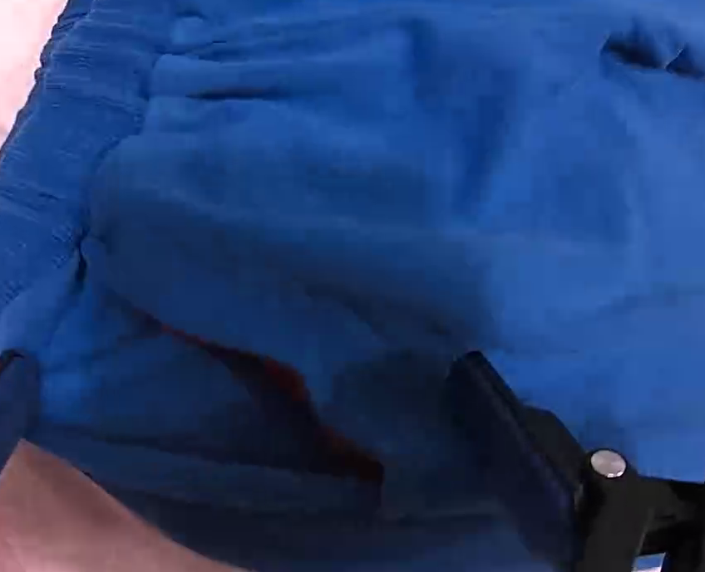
[request] camera to the surface at (104, 528) distance pls
Tell me briefly.
[reply] From the viewpoint of this photo, the surface at (104, 528) is 10.7 cm away.
[request] Do you have the pants in sight?
[reply] Yep.
[request] how far apart the surface at (263, 453) and the surface at (135, 506)
Tell me briefly.
[reply] distance from the surface at (263, 453) to the surface at (135, 506) is roughly 3.4 cm
